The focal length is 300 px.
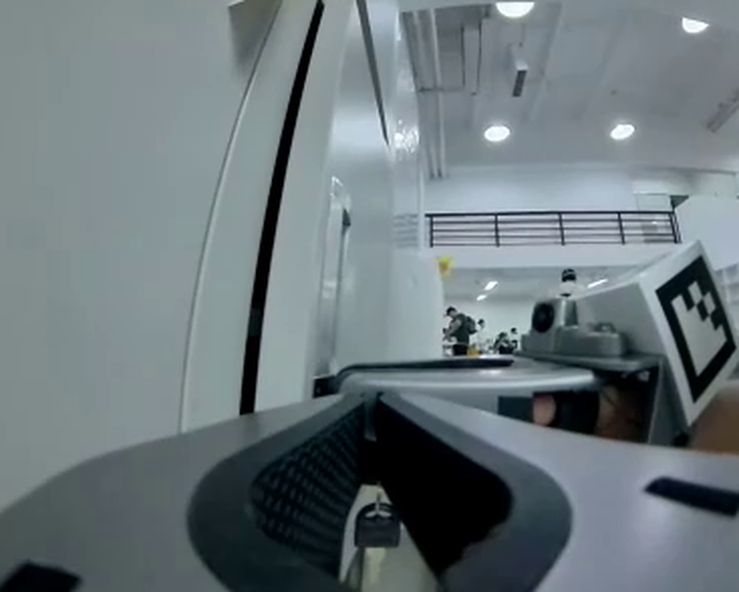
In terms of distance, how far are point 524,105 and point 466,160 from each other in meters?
1.815

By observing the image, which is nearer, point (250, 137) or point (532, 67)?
point (250, 137)

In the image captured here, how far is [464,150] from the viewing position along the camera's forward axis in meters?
5.671

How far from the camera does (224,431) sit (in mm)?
79

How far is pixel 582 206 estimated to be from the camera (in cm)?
549.1

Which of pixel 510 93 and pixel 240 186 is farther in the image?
pixel 510 93

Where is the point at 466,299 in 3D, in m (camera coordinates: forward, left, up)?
(6.458, -2.089, -0.091)

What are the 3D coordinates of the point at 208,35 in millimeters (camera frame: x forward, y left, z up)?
(71, 54, 84)

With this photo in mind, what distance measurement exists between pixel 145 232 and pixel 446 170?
7047 millimetres

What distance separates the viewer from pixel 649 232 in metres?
5.019

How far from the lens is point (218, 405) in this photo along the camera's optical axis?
0.100 m

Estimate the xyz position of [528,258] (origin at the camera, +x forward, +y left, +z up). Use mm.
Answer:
(5884, -3311, 715)

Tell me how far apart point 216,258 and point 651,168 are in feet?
27.413

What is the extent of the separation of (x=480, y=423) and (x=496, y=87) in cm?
559.3

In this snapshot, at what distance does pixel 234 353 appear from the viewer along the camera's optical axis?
4.28 inches

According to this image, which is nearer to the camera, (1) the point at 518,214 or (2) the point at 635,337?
(2) the point at 635,337

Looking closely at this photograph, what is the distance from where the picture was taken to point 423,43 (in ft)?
10.775

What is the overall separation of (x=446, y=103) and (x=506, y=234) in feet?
9.804

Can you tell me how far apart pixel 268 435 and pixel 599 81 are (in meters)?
5.975

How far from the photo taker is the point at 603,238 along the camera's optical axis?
5.388 metres

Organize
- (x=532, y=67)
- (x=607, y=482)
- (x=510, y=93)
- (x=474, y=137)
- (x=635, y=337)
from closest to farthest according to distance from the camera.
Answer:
(x=607, y=482) → (x=635, y=337) → (x=532, y=67) → (x=510, y=93) → (x=474, y=137)

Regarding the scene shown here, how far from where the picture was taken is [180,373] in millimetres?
83

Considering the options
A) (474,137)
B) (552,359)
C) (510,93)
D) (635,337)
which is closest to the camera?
(635,337)
